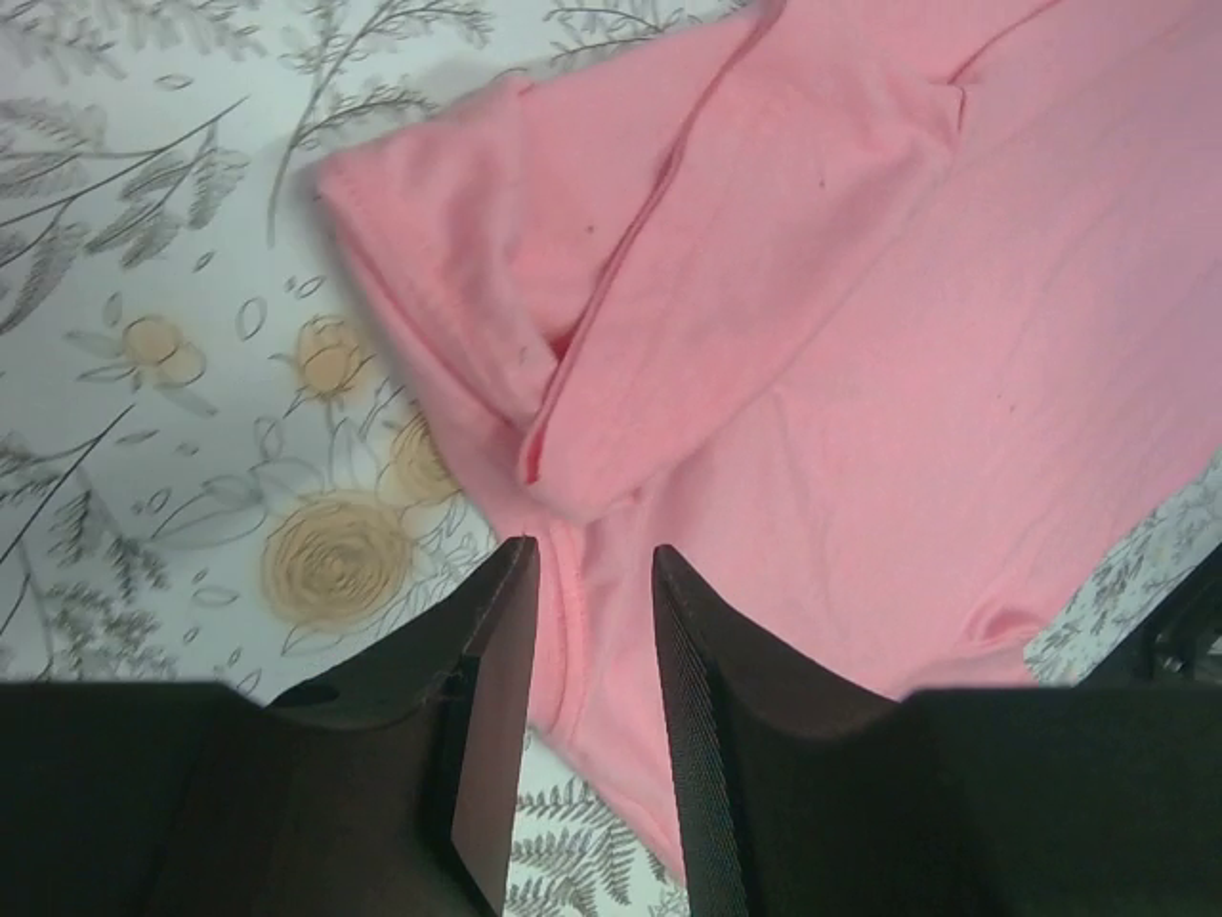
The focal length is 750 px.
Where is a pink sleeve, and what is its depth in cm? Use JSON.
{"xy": [548, 239], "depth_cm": 18.7}
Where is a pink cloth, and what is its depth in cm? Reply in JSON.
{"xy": [825, 297], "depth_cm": 21.9}
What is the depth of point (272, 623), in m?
0.198
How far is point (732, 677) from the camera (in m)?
0.081
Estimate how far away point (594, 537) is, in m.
0.237
